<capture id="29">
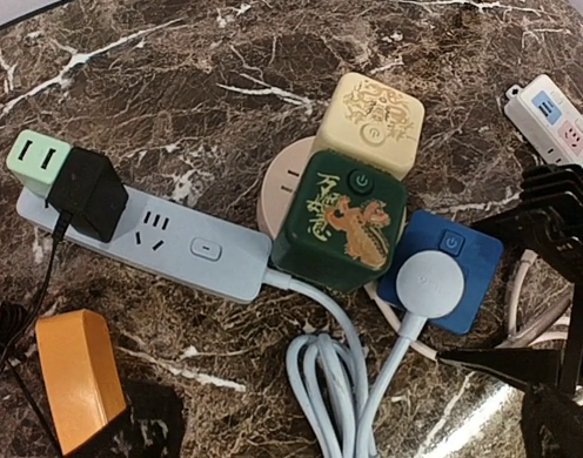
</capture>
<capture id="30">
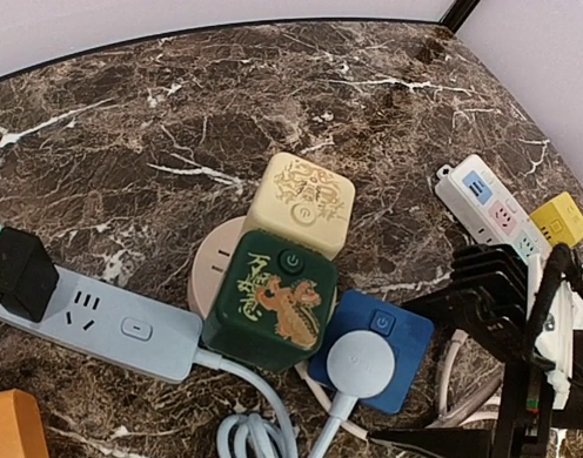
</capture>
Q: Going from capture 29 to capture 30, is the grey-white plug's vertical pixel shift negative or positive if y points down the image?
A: positive
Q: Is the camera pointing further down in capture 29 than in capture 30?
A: yes
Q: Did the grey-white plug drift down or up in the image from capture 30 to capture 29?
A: up
